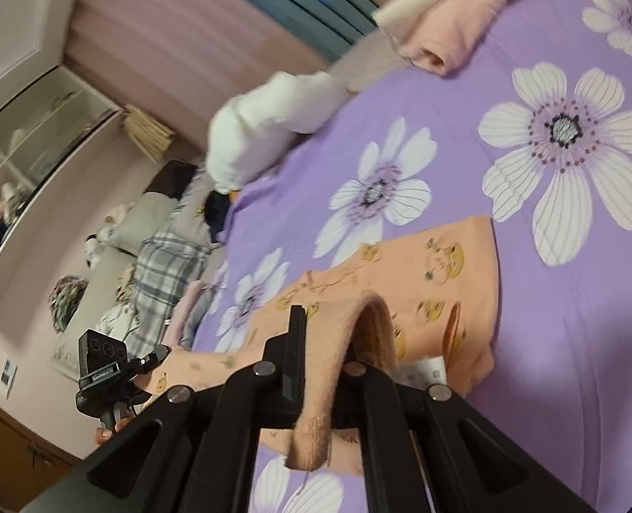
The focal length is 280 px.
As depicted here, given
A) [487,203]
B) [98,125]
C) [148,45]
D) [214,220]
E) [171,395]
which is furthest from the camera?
[98,125]

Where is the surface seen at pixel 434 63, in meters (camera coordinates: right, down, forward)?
(0.185, -0.291, 0.317)

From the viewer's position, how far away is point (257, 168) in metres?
0.66

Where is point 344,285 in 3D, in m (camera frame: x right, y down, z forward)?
(0.034, 0.034, 0.328)

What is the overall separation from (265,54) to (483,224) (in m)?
1.36

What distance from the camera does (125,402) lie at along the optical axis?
269mm

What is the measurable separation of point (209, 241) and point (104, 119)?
1.26m

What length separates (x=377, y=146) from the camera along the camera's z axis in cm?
43.6

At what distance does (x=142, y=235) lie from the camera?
125.8 cm

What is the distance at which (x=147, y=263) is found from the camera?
1037 mm

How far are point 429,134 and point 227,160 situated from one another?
0.47 m

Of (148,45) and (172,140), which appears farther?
(172,140)

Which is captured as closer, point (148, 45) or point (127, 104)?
point (148, 45)

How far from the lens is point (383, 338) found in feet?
0.38

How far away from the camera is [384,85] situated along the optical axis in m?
0.43

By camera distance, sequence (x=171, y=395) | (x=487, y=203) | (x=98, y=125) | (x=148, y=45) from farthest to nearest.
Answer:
(x=98, y=125)
(x=148, y=45)
(x=487, y=203)
(x=171, y=395)

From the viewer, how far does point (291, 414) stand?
72 mm

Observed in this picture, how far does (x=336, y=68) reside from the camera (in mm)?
881

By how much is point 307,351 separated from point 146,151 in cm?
199.4

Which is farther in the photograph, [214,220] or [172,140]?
[172,140]

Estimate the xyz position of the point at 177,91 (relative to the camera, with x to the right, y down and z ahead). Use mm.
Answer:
(-830, -985, 1282)

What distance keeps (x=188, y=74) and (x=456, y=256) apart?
1653 millimetres

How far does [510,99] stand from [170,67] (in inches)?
66.15
